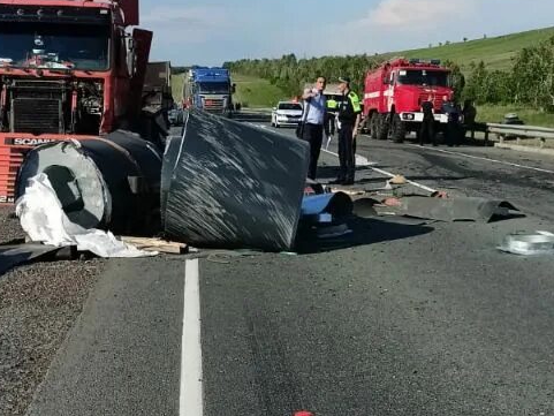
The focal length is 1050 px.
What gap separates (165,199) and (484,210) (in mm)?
5133

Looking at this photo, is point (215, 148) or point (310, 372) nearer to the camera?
point (310, 372)

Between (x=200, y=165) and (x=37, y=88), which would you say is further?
(x=37, y=88)

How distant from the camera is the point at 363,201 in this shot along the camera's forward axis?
1508 centimetres

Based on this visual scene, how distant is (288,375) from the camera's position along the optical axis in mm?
6378

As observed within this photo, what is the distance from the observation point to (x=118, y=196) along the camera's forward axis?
11.7 metres

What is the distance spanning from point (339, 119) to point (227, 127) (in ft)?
24.7

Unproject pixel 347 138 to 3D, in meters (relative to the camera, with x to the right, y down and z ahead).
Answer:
(1.26, -1.24, 18.86)

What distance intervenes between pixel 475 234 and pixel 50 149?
5313 mm

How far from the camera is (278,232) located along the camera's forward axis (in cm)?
1151

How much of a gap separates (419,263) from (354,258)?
72 cm

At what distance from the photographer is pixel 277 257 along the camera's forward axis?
11.2 m

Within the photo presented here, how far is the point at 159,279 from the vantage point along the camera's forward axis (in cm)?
981

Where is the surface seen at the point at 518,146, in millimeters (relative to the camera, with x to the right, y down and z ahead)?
(8270, -2090, 36093)

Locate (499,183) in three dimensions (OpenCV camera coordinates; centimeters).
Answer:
(434, -47, 2061)

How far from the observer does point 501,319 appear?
8146 mm

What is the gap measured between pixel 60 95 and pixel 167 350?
9625mm

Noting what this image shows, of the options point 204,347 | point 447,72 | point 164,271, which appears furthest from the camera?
point 447,72

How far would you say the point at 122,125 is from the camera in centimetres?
1672

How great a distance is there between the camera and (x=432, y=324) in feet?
26.1

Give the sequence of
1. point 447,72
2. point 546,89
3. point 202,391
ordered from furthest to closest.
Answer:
point 546,89 → point 447,72 → point 202,391

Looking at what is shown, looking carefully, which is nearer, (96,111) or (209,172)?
(209,172)

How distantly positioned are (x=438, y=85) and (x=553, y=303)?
29.7 m
